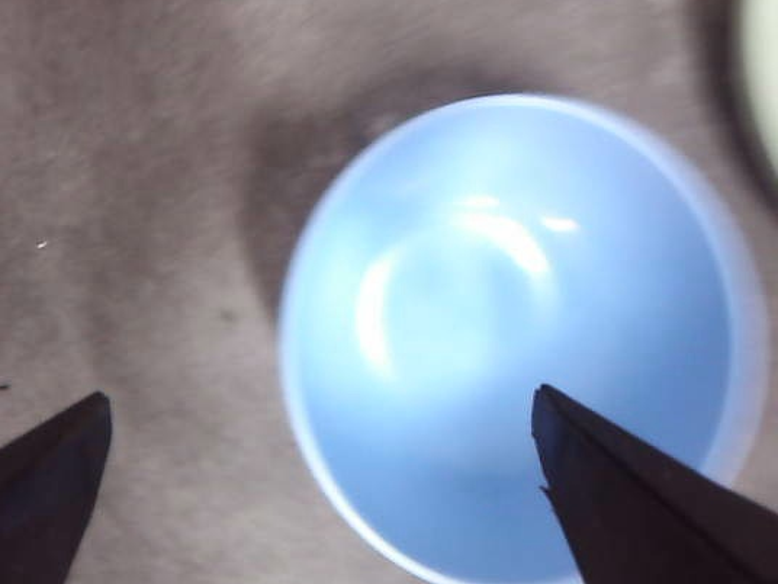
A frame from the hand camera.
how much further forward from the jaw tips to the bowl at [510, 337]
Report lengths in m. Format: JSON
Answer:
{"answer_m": 0.099}
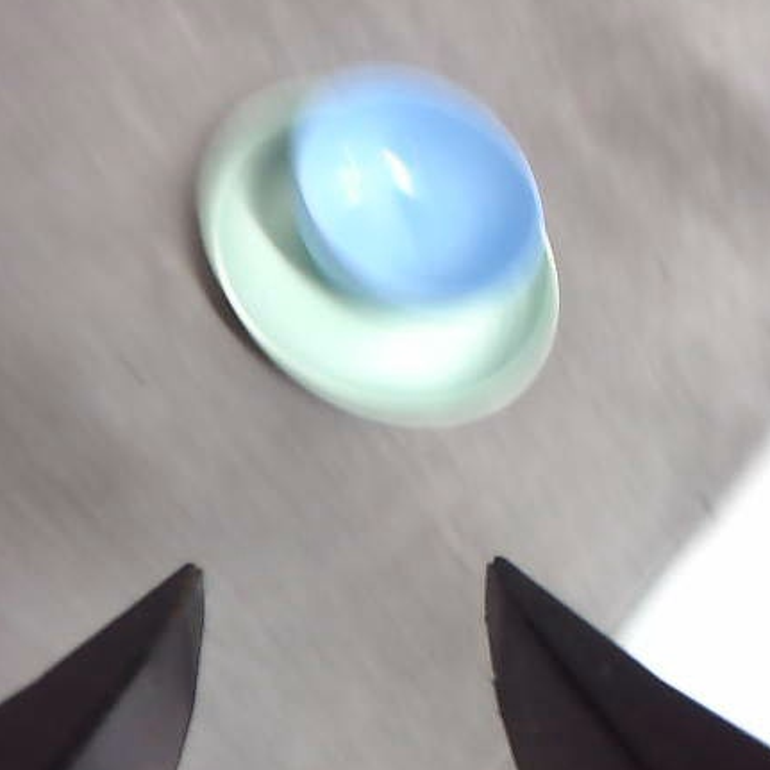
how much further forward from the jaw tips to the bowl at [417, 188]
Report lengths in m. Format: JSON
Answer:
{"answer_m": 0.372}
